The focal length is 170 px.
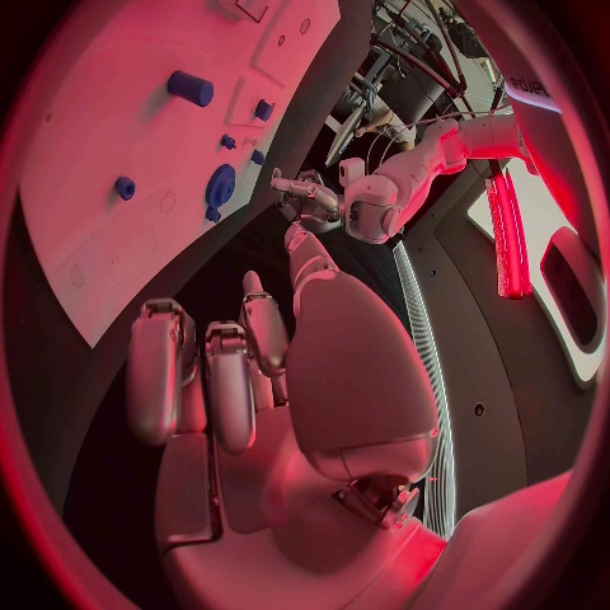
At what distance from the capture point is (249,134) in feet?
0.701

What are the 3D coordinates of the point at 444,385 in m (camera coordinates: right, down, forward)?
(1.158, 0.519, 1.036)

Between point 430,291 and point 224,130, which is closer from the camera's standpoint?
point 224,130

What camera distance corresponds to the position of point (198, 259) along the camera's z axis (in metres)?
0.323

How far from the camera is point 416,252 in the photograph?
2.129 m

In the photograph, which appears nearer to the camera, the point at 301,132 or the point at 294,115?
the point at 294,115

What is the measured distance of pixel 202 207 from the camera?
0.224 m

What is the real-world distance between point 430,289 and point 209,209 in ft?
7.091

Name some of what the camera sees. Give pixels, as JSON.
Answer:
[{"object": "palm", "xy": [257, 486]}]

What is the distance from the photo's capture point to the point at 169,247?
0.195 metres

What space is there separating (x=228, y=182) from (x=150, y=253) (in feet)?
0.447

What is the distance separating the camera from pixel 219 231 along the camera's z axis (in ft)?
1.135

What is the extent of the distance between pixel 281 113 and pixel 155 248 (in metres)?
0.287

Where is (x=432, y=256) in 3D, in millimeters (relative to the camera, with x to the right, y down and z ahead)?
(1714, -512, 1799)

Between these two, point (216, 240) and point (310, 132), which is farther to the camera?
point (310, 132)

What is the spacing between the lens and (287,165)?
50.3 centimetres

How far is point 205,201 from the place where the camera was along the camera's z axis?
0.221 metres

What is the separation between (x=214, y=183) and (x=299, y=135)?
0.351m
